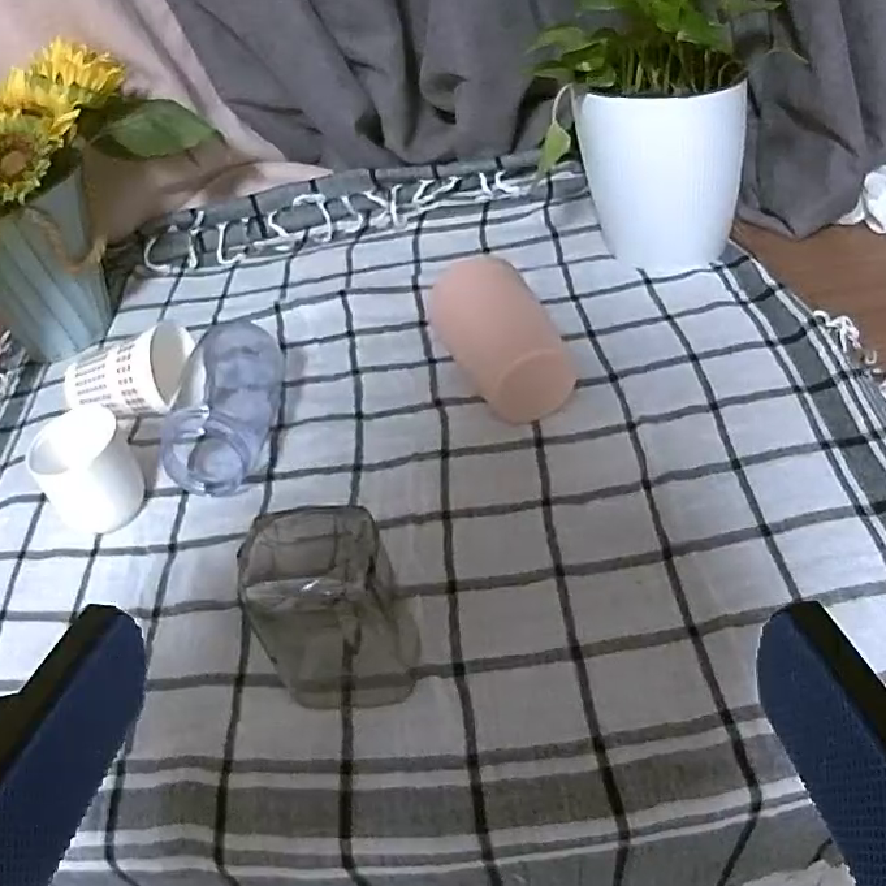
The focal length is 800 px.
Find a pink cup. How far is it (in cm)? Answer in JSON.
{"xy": [485, 311], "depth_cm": 51.6}
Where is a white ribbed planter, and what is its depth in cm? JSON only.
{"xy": [666, 159], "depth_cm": 55.6}
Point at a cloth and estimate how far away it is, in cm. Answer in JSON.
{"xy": [579, 752], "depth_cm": 32.9}
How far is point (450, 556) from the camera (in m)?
0.435
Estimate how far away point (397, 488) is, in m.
0.486
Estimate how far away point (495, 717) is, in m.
0.351
